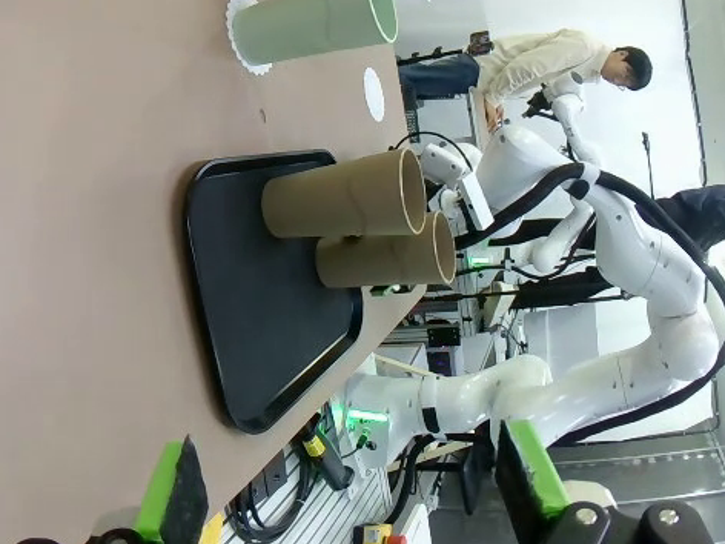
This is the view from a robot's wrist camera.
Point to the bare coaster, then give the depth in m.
(375, 92), 0.948 metres
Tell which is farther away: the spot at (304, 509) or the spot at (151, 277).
The spot at (304, 509)
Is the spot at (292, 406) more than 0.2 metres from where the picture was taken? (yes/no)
Yes
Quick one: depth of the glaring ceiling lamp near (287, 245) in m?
There isn't a glaring ceiling lamp in this view.
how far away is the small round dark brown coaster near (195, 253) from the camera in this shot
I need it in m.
No small round dark brown coaster in view, so I can't say.
